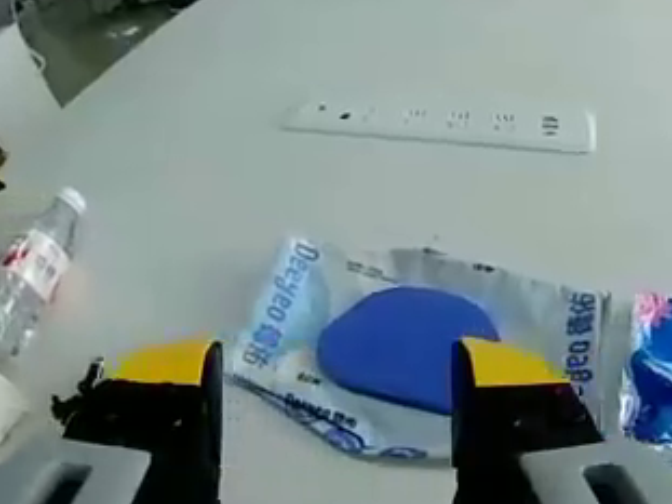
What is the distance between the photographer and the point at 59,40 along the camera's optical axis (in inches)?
143.87

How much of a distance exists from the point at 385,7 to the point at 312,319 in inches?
19.91

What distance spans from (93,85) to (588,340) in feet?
2.52

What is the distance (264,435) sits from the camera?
0.25 meters

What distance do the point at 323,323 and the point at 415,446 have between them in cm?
9.8

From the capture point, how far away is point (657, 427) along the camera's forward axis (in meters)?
0.19

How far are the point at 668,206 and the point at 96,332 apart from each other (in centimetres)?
44.5

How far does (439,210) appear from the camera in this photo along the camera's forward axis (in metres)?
0.33

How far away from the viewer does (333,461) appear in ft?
0.77

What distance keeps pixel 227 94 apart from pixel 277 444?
420mm

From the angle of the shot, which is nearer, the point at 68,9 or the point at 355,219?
the point at 355,219

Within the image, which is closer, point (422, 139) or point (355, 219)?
point (355, 219)

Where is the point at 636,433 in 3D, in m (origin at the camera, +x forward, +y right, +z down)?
(0.189, 0.154, 0.107)

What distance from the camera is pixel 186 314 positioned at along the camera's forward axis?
320 millimetres

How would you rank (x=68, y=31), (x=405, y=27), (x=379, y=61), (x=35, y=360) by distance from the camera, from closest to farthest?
(x=35, y=360), (x=379, y=61), (x=405, y=27), (x=68, y=31)

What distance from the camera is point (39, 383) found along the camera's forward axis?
0.30m

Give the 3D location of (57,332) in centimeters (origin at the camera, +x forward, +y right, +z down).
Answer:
(32.9, -22.8, 8.1)

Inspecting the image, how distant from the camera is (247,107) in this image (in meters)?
0.49

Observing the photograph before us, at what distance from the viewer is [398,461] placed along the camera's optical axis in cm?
22.8

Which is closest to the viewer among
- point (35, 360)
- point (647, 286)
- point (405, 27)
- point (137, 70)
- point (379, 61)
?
point (647, 286)

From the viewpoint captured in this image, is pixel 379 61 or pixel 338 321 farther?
pixel 379 61

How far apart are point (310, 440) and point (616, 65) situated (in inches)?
17.68

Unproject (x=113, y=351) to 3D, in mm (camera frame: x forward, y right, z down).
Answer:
(309, -162, 83)
